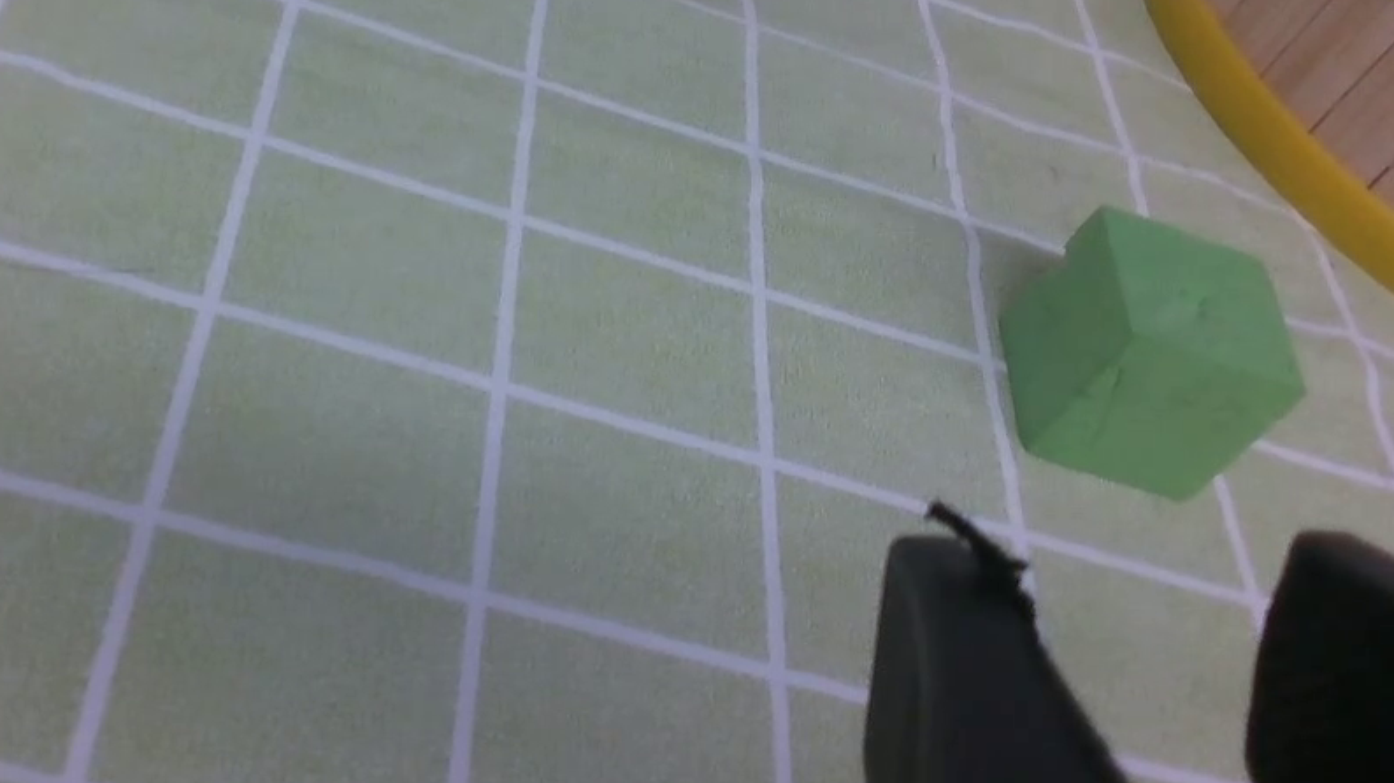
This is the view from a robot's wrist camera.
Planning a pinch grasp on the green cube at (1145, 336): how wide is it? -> Looks like 5.3 centimetres.
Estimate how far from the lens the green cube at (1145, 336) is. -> 27.0 centimetres or so.
